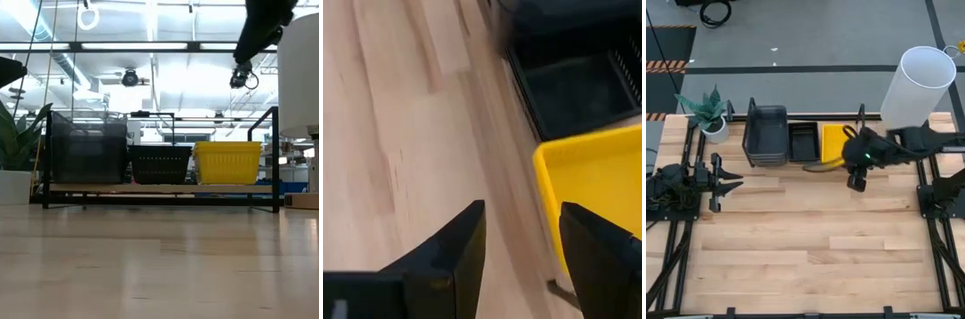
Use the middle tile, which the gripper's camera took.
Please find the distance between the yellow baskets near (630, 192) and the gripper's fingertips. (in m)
0.259 meters
